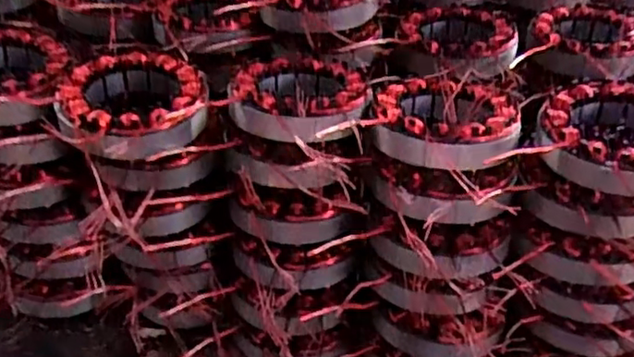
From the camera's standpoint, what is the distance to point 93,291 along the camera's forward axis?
46.3 centimetres

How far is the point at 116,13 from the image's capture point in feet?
1.65

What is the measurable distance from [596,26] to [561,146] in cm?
20.3

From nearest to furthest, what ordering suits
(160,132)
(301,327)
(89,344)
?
(160,132) → (301,327) → (89,344)

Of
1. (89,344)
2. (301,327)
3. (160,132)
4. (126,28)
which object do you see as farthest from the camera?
(126,28)

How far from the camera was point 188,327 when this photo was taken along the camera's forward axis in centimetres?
44.2

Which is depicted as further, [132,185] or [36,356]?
[36,356]

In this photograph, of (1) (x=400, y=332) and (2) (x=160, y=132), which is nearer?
(2) (x=160, y=132)

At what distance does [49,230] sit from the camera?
44.2 cm

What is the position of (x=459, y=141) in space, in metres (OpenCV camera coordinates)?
(0.078, -0.020, 0.356)

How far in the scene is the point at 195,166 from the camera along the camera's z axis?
1.335 feet

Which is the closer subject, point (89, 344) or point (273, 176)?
point (273, 176)

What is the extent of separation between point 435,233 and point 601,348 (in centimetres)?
13.4

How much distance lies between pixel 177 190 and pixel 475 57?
8.75 inches

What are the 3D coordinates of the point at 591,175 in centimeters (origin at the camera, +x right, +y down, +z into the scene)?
(15.1, -0.2, 35.7)

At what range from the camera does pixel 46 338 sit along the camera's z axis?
458 millimetres

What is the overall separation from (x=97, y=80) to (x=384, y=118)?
7.02 inches

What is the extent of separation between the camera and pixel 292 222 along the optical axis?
392mm

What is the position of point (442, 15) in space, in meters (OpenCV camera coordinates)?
(0.098, -0.127, 0.507)

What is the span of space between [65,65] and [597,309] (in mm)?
359

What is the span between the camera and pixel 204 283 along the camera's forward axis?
438mm

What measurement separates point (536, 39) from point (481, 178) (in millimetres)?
165

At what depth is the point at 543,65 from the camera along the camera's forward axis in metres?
0.49
